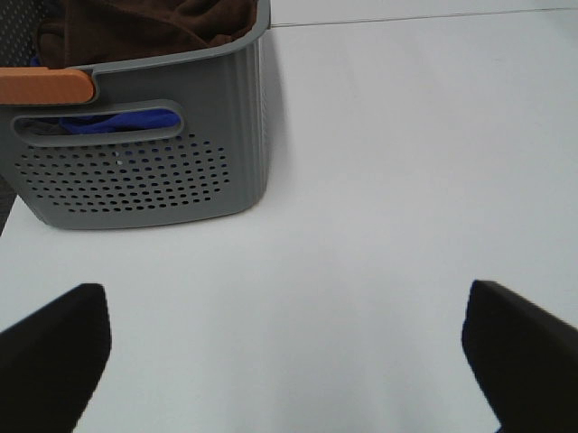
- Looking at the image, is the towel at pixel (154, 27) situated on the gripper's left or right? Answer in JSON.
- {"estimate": "left"}
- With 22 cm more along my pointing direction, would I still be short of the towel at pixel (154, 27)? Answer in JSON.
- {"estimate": true}
